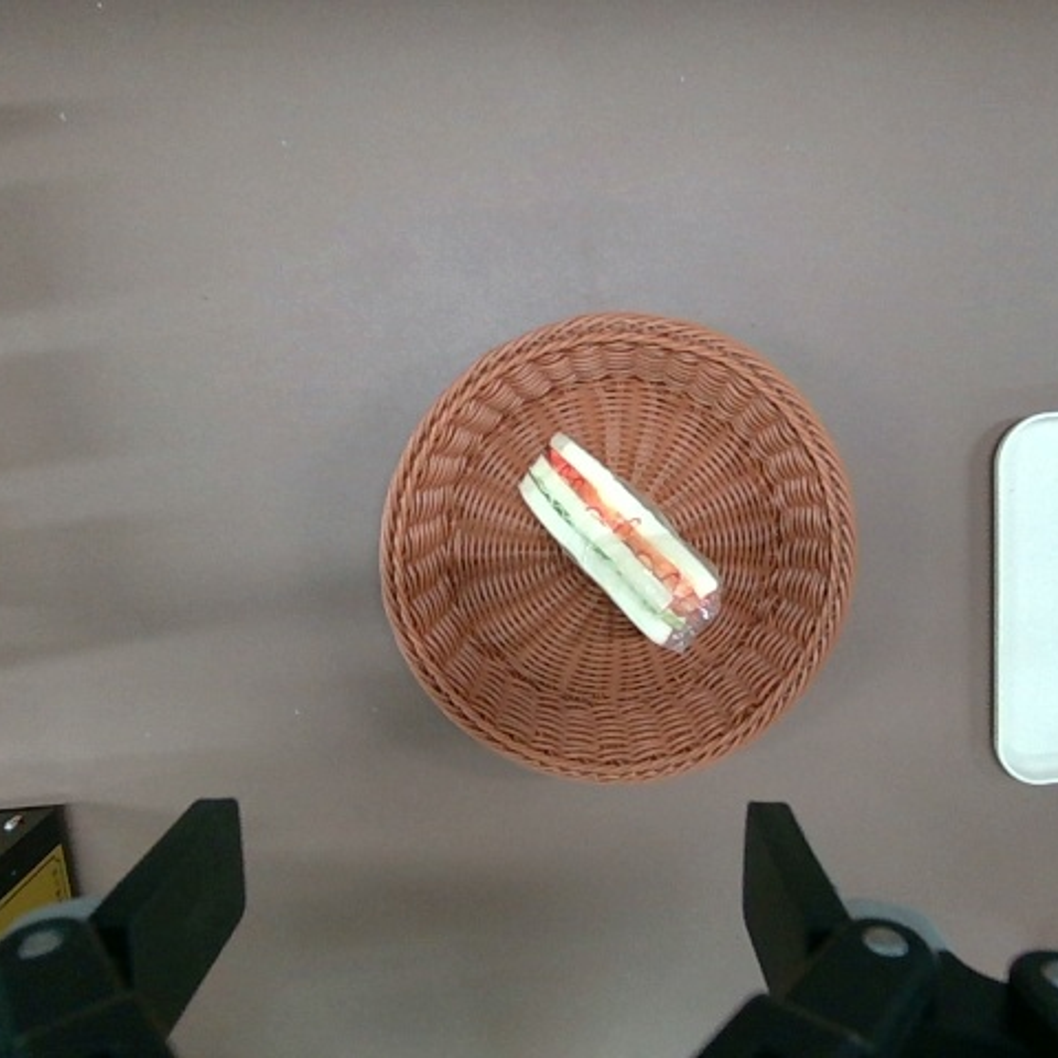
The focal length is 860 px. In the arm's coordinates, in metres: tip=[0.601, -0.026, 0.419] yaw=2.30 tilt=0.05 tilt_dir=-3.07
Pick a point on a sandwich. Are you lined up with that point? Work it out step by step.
Sandwich: pixel (618, 541)
Spot straight below the gripper: (522, 545)
Gap right in the image ≈ 0.055 m
Gap up in the image ≈ 0.012 m
Image right, in the arm's axes = (cos(yaw), sin(yaw)) = (cos(2.30), sin(2.30)) = (-0.666, 0.746)
Image up, in the arm's axes = (-sin(yaw), cos(yaw)) = (-0.746, -0.666)
Move = gap right · image right + gap up · image up = 0.055 · (-0.666, 0.746) + 0.012 · (-0.746, -0.666) = (-0.046, 0.033) m
Target = tip + move = (0.601, -0.026) + (-0.046, 0.033) = (0.555, 0.007) m
Length of the move = √((-0.046)² + 0.033²) = 0.057 m
Lined up (within 0.02 m)? 0.057 ≥ 0.02, so no
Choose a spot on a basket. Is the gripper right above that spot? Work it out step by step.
Basket: pixel (492, 640)
Spot straight below the gripper: (522, 545)
Gap right in the image ≈ -0.021 m
Gap up in the image ≈ -0.064 m
Image right, in the arm's axes = (cos(yaw), sin(yaw)) = (cos(2.30), sin(2.30)) = (-0.666, 0.746)
Image up, in the arm's axes = (-sin(yaw), cos(yaw)) = (-0.746, -0.666)
Move = gap right · image right + gap up · image up = -0.021 · (-0.666, 0.746) + (-0.064) · (-0.746, -0.666) = (0.062, 0.027) m
Target = tip + move = (0.601, -0.026) + (0.062, 0.027) = (0.663, 0.001) m
Length of the move = √(0.062² + 0.027²) = 0.068 m
Lined up (within 0.02 m)? 0.068 ≥ 0.02, so no
